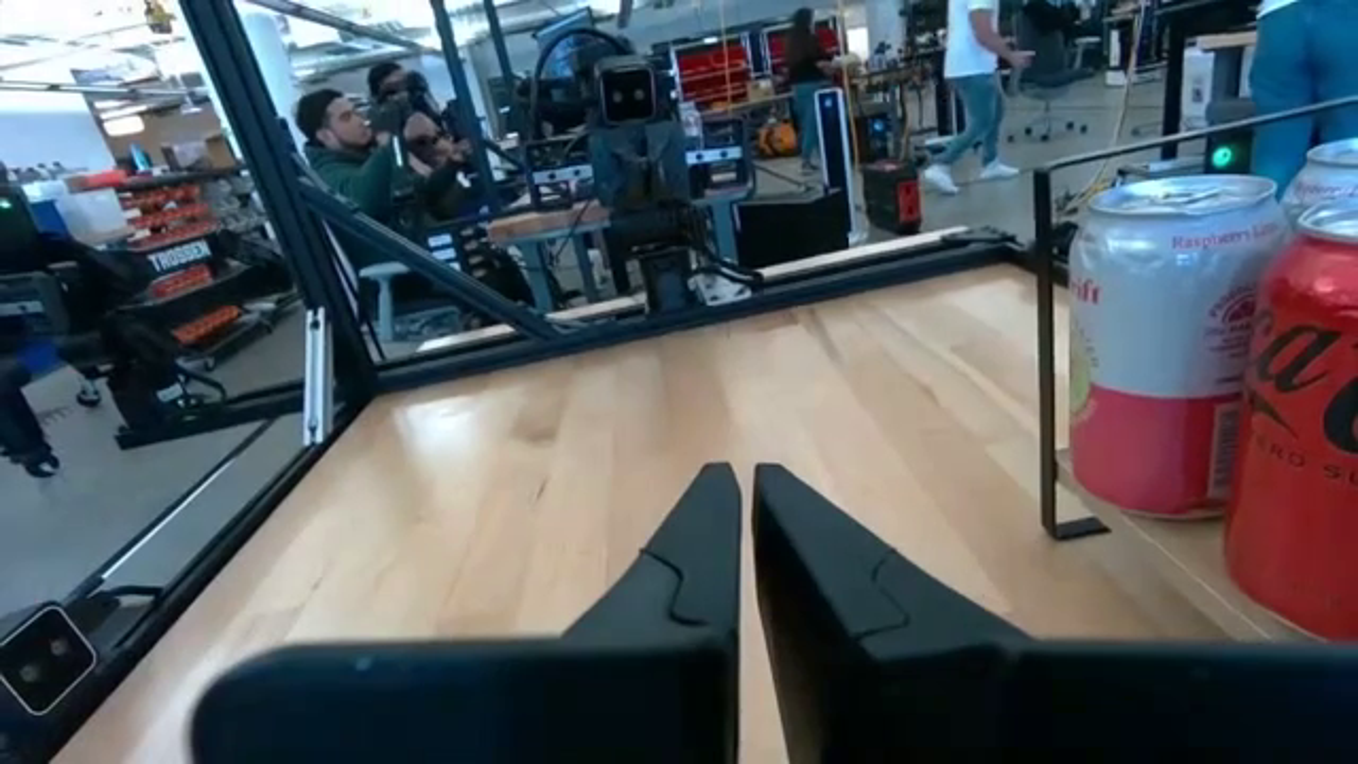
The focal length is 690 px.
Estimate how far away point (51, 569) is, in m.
2.234
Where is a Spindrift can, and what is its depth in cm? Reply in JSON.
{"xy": [1180, 236], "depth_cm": 22.4}
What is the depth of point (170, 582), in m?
0.452
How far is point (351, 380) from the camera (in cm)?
74.0
